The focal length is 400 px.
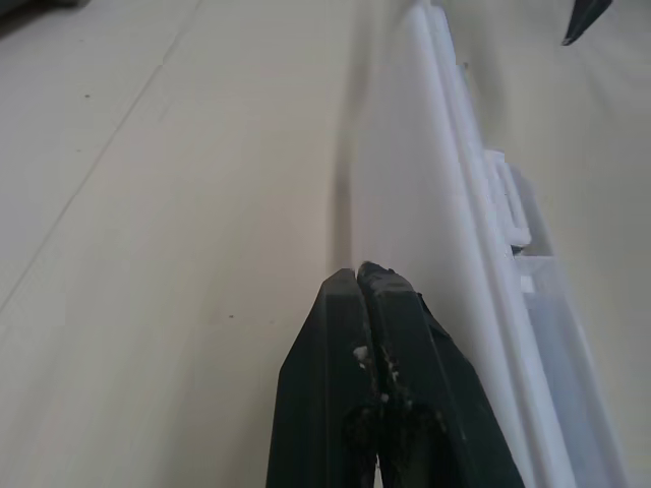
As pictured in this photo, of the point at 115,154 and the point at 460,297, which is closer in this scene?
the point at 460,297

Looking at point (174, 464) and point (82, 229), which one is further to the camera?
point (82, 229)

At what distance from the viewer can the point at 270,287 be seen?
0.19 meters

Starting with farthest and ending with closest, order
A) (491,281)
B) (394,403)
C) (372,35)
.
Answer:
1. (372,35)
2. (491,281)
3. (394,403)

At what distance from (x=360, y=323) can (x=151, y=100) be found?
0.835ft

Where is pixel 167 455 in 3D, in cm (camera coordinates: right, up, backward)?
(-6.1, -8.1, -15.3)

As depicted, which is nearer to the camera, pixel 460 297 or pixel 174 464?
pixel 460 297

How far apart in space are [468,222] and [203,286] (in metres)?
0.13

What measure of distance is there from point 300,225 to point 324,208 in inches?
0.64

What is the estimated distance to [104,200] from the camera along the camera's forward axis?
219mm

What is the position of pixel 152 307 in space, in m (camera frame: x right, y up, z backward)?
(-0.080, -0.028, -0.185)

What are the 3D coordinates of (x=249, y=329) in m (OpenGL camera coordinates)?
(-0.033, -0.038, -0.179)

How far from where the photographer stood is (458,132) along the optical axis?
4.39 inches

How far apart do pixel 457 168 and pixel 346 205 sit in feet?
0.36

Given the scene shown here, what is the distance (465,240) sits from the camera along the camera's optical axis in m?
0.10

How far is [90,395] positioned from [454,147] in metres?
0.17

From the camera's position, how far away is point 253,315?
183mm

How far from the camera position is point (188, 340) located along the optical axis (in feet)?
0.58

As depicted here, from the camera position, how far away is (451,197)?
4.09 inches

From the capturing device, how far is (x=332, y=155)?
23.3 cm

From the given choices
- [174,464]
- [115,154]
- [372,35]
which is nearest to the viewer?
[174,464]

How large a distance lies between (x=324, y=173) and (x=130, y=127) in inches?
5.05

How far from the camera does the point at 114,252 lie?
20.1 cm
